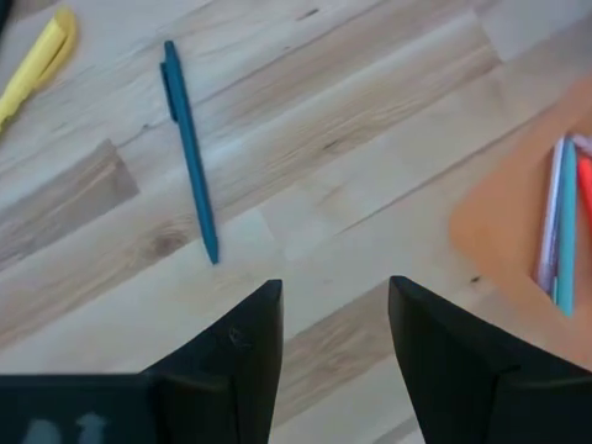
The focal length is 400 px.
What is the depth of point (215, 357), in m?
0.064
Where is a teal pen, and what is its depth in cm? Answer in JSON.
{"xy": [190, 151], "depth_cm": 25.8}
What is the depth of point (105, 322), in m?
0.253
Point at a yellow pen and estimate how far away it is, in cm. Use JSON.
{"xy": [8, 104], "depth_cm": 24.2}
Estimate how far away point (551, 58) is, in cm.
28.5
